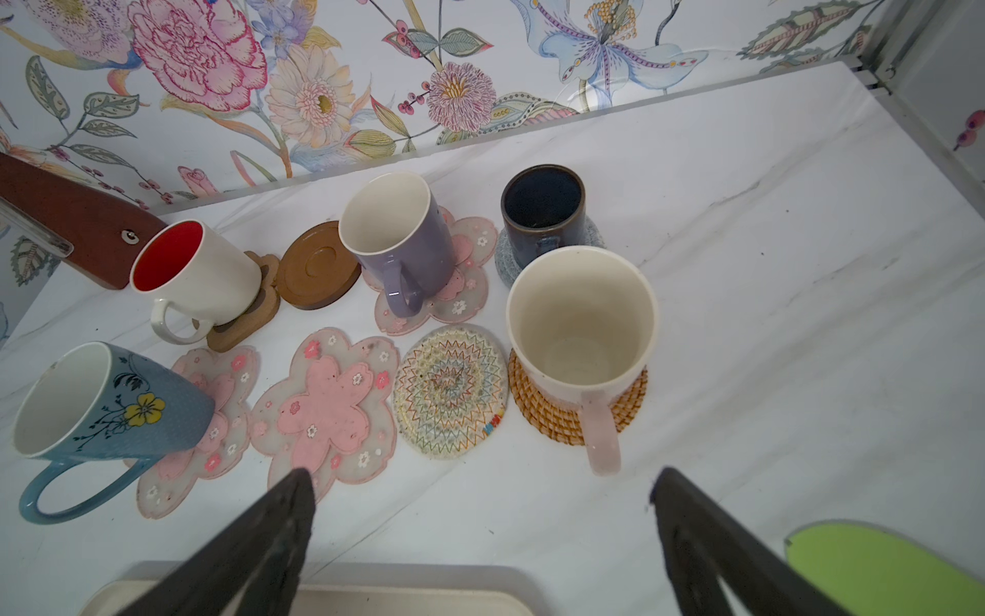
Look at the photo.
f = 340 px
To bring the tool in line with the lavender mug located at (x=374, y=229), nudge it left.
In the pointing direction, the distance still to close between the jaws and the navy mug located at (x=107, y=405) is 0.135 m.
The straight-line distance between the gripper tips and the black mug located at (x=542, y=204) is 0.242 m.
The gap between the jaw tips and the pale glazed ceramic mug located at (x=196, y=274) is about 0.374 m.
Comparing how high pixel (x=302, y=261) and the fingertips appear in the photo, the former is higher.
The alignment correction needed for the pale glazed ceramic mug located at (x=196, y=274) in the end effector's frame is 0.274 m to the left and 0.052 m down.
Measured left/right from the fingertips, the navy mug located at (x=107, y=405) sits 0.275 m to the left.
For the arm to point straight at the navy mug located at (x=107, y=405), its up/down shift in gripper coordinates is 0.100 m down.
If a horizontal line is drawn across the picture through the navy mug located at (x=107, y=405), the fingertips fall below it.
